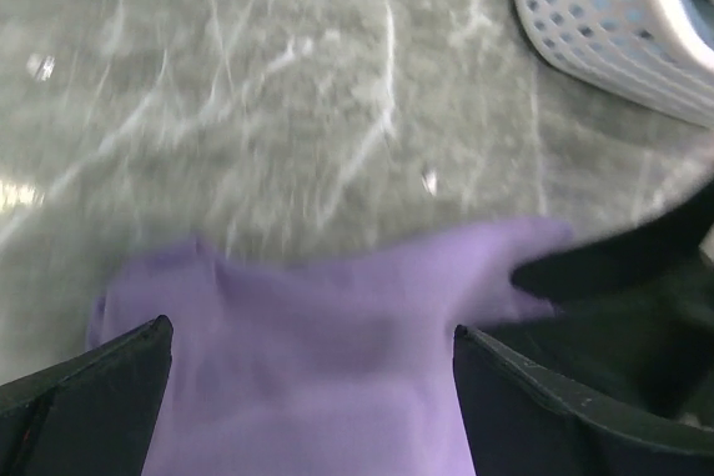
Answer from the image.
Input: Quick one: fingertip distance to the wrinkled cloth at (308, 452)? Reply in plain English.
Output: Measured at the fingertips, my distance to the wrinkled cloth at (308, 452) is 8.0 centimetres.
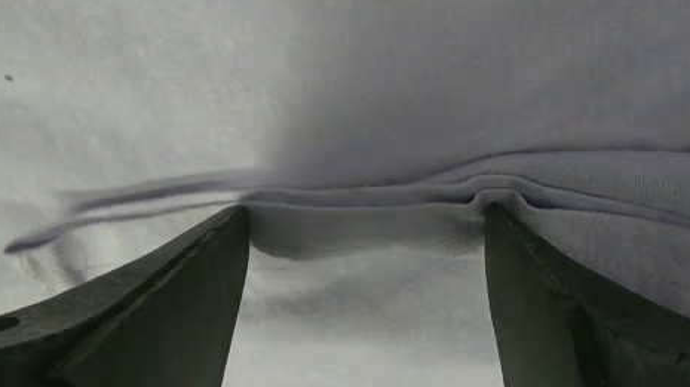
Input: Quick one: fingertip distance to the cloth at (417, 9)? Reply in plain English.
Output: Measured at the fingertips, my distance to the cloth at (417, 9) is 5.4 centimetres.
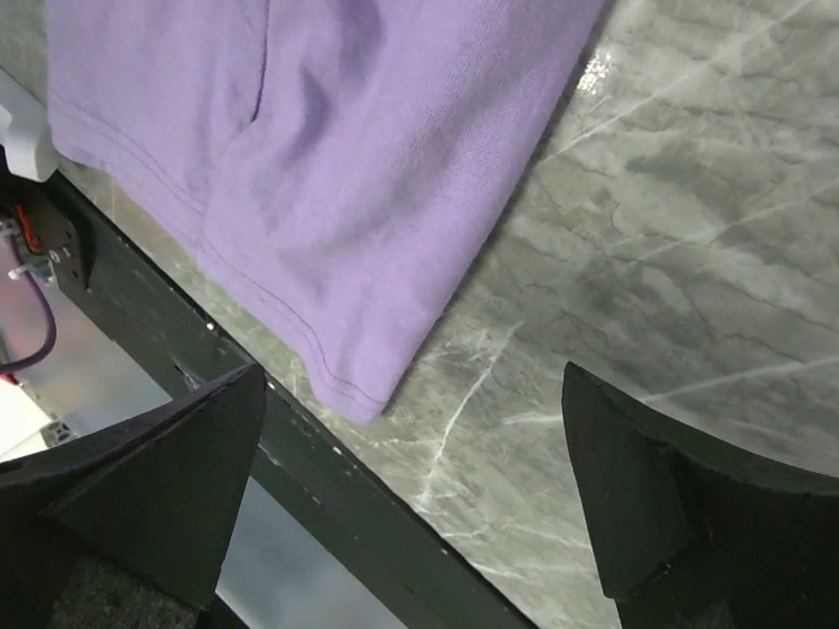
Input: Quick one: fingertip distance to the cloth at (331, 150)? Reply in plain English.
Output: Measured at the fingertips, my distance to the cloth at (331, 150) is 7.9 centimetres.
